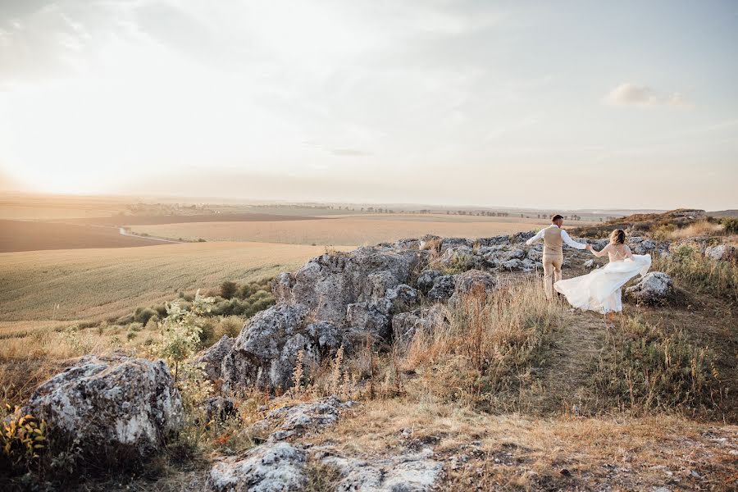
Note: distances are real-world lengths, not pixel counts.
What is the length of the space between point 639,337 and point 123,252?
64.3m

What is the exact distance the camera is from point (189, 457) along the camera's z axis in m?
4.20

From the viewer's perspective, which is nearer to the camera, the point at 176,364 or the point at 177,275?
the point at 176,364

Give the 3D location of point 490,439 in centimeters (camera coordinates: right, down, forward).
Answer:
(140, 224, 426)

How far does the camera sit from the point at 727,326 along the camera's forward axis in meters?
8.25

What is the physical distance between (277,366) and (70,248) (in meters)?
73.8

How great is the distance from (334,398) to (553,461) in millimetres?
3219

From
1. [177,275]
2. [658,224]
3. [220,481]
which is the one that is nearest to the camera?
[220,481]

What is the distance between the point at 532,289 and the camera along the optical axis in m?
10.3

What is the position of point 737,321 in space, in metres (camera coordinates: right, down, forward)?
(8.52, 1.73, 8.54)

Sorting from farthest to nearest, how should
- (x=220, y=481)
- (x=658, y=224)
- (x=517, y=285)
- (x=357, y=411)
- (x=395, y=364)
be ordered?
(x=658, y=224) > (x=517, y=285) > (x=395, y=364) > (x=357, y=411) > (x=220, y=481)

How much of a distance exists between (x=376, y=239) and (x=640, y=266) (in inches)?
2677

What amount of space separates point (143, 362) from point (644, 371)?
309 inches

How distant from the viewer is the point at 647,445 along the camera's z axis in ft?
13.8

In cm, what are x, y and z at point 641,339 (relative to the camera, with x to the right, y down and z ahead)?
(540, 186, 732)

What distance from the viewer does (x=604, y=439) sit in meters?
4.38

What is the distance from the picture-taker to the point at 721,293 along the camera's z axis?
1005 cm

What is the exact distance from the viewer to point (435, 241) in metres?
18.4

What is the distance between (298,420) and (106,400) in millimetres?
2236

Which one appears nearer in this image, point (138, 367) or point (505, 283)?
point (138, 367)

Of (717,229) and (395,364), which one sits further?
(717,229)

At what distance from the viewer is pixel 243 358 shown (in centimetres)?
882

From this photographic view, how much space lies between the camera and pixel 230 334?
20.4 meters
